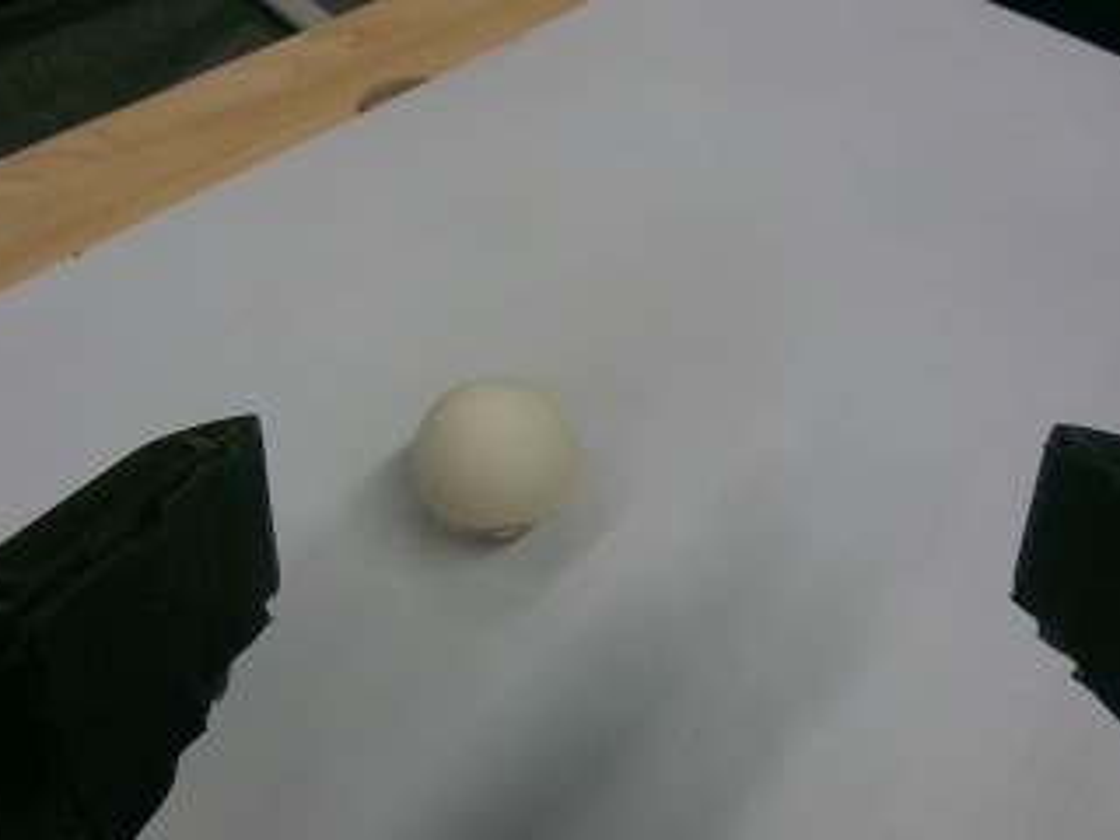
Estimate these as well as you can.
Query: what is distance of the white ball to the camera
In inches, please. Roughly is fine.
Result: 7 inches.
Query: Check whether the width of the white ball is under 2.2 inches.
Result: Yes.
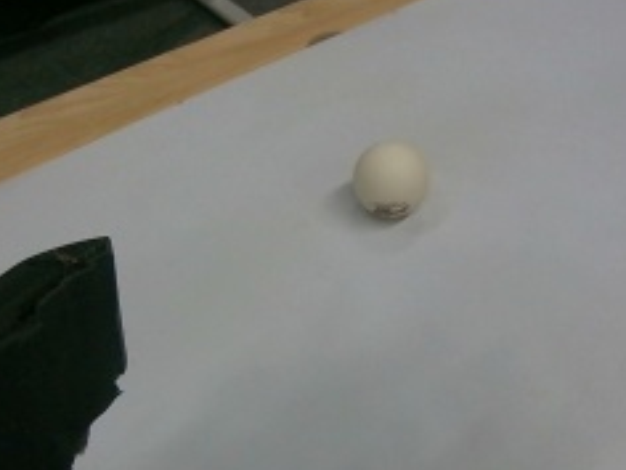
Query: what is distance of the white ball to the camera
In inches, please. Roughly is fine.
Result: 11 inches.
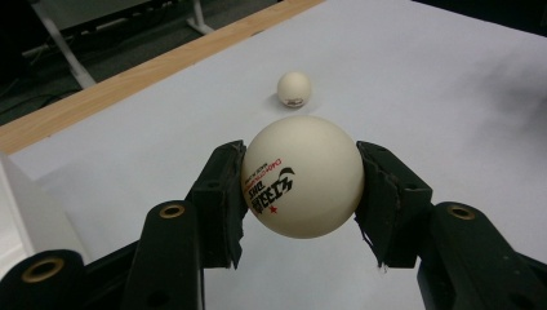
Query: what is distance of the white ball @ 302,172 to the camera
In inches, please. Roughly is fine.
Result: 3 inches.
